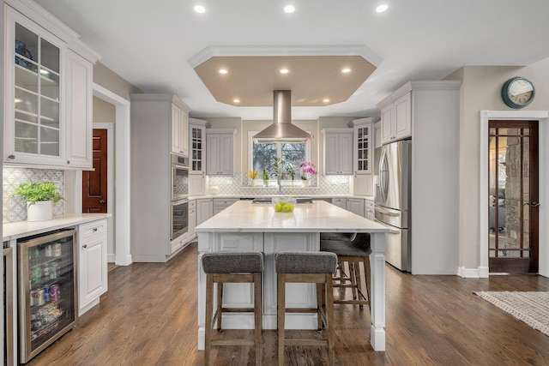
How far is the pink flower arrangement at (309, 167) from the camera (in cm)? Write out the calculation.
Endpoints: (299, 166), (316, 170)
Real size ~ 25.3 cm
Size in the image = sqrt((316 - 299)**2 + (170 - 166)**2) = 17 px
Focal length ~ 310 px
Distance from the camera = focal length * real size / size in the image = 310 * 25.3 / 17 = 461.4 cm
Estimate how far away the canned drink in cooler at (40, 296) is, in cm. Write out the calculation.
Endpoints: (39, 288), (40, 305)
Real size ~ 12.6 cm
Size in the image = sqrt((40 - 39)**2 + (305 - 288)**2) = 17 px
Distance from the camera = focal length * real size / size in the image = 310 * 12.6 / 17 = 229.8 cm
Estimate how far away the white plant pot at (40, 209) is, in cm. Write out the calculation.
Endpoints: (26, 210), (53, 210)
Real size ~ 22.4 cm
Size in the image = 53 - 26 = 27 px
Distance from the camera = focal length * real size / size in the image = 310 * 22.4 / 27 = 257.2 cm
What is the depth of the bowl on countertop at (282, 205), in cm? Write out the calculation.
Endpoints: (272, 201), (296, 202)
Real size ~ 25.7 cm
Size in the image = sqrt((296 - 272)**2 + (202 - 201)**2) = 24 px
Distance from the camera = focal length * real size / size in the image = 310 * 25.7 / 24 = 332.0 cm
